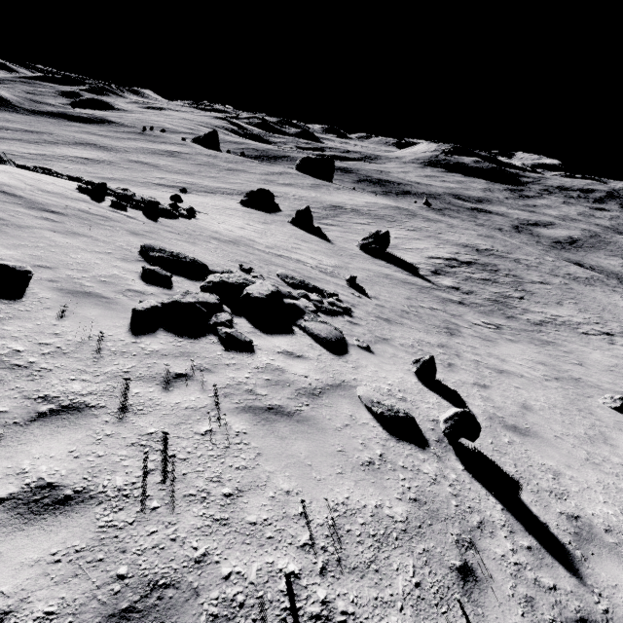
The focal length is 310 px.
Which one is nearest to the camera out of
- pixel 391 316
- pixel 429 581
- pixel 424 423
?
pixel 429 581

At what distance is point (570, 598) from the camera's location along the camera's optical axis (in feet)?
11.5

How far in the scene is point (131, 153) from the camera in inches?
2719

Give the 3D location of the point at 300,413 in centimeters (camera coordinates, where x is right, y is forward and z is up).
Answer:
(-17, 461, -151)

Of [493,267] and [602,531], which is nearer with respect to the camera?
[602,531]

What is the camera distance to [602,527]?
192 inches

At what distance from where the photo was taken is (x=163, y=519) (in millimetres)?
2652

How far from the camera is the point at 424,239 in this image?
3766 cm

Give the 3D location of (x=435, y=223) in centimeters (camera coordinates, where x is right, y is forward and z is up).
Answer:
(2043, 5128, 1450)

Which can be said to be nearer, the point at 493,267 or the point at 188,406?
the point at 188,406

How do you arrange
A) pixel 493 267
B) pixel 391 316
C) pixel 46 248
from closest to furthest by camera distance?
1. pixel 46 248
2. pixel 391 316
3. pixel 493 267

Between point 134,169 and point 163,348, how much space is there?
194 ft

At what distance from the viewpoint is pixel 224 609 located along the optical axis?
2266 mm

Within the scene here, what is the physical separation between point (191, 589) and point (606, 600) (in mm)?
4757

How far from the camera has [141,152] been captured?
72.6 meters

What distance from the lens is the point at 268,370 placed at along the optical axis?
17.7 ft

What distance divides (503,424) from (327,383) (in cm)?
440

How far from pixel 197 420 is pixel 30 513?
1.63 meters

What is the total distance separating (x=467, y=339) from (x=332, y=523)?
1253 centimetres

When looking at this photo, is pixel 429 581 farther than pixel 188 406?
No

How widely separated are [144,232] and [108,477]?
10.3 m

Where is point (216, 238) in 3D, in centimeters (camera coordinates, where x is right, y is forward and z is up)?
(-452, 1483, 350)

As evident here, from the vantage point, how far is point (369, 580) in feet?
9.34
